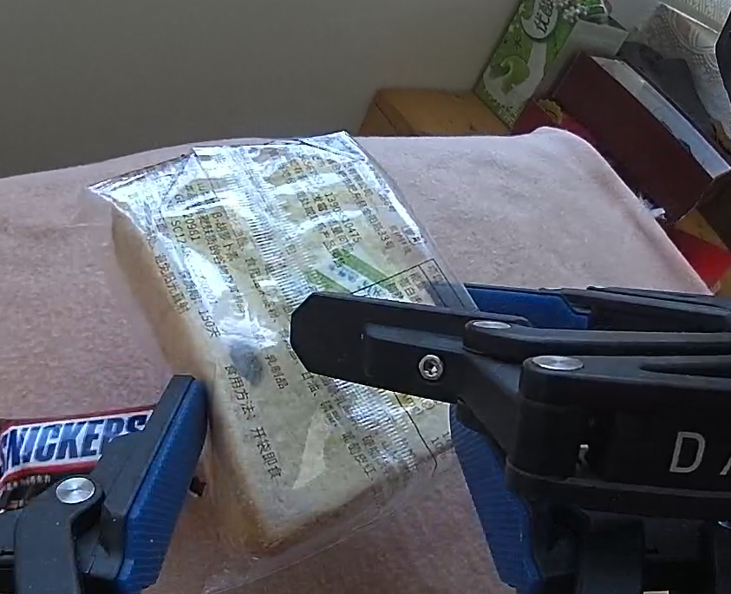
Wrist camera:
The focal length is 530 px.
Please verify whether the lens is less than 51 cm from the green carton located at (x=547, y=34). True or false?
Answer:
False
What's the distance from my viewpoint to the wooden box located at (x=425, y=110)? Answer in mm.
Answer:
846 mm
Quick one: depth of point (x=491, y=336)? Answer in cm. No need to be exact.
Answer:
9 cm
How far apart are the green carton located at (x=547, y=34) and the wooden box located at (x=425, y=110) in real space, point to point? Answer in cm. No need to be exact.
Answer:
25 cm
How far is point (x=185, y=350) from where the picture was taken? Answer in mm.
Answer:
117 mm
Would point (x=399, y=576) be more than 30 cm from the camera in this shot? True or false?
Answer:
False
